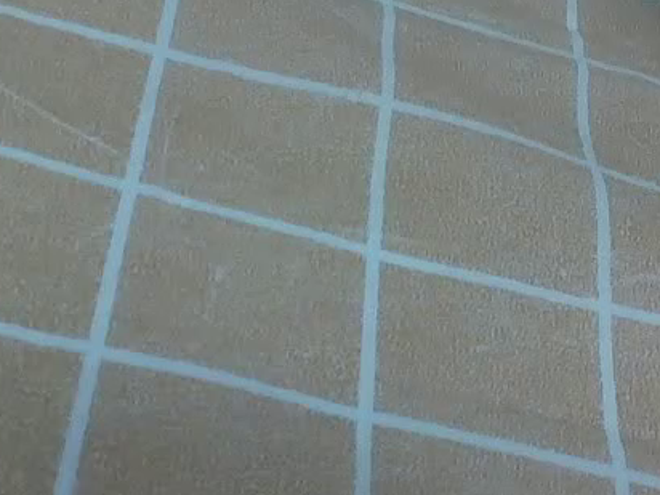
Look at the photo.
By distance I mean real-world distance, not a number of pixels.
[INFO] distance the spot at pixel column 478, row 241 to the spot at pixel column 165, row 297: 0.068 m
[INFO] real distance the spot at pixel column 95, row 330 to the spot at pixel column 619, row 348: 0.102 m
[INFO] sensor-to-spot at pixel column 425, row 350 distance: 0.264 m
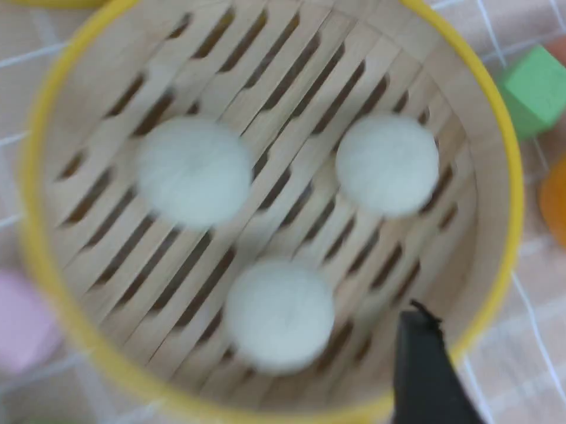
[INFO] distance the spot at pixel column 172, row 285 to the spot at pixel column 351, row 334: 0.093 m
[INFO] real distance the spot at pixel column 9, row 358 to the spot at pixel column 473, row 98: 0.246 m
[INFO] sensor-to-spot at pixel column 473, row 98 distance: 0.261 m
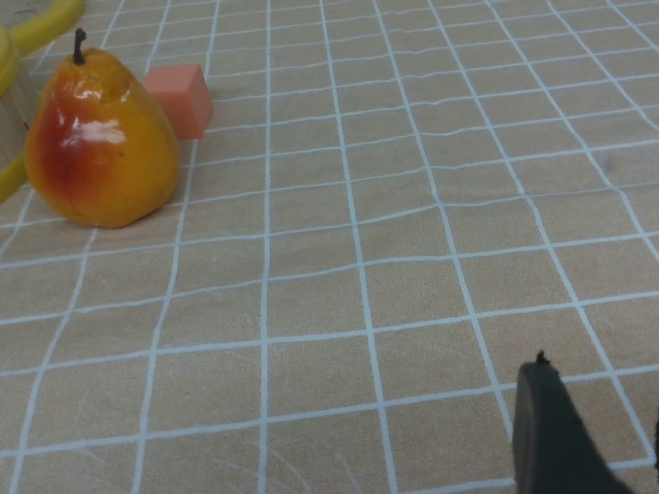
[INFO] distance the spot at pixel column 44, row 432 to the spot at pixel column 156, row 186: 0.140 m
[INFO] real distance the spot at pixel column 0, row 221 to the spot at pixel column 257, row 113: 0.176 m
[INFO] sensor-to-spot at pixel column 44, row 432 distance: 0.261 m
